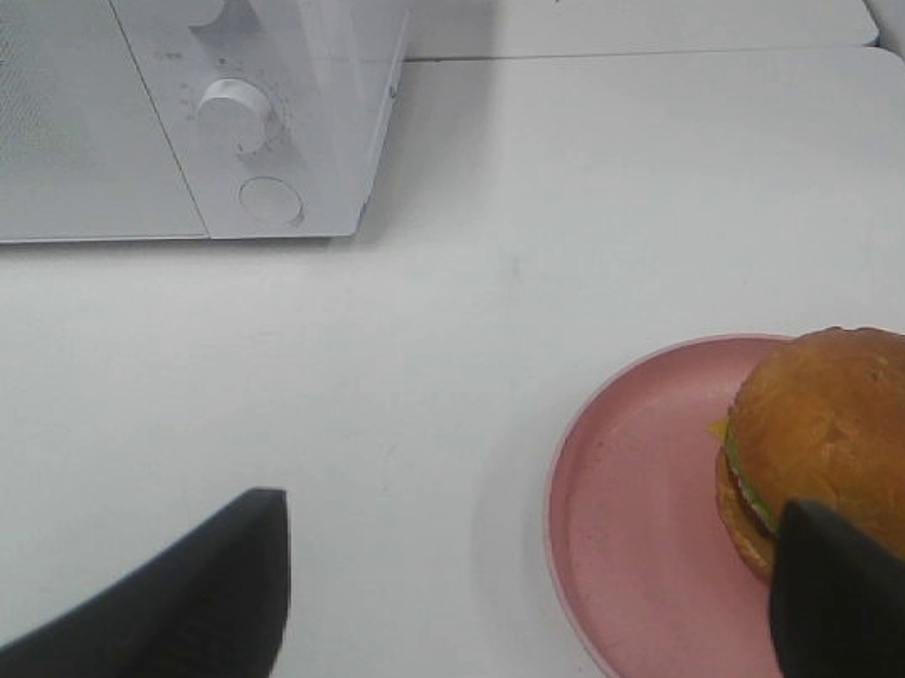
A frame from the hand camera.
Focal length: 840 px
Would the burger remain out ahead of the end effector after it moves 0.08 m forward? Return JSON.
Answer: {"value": true}
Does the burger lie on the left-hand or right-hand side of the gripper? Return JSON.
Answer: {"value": "right"}
